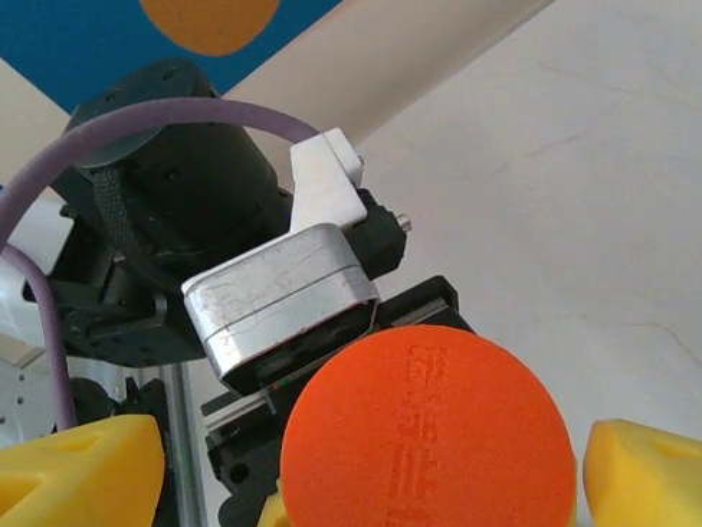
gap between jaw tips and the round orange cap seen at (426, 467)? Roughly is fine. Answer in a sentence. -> The separation between the fingertips and the round orange cap seen at (426, 467) measures 1cm.
